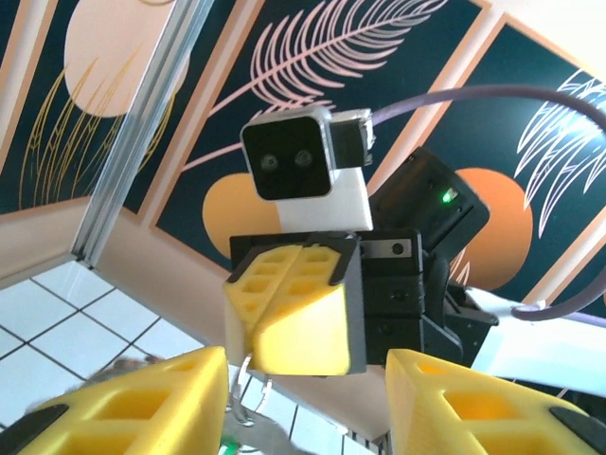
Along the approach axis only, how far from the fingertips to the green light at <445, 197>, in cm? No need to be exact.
16 centimetres
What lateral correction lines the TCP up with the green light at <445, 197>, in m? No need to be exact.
Right by 0.09 metres
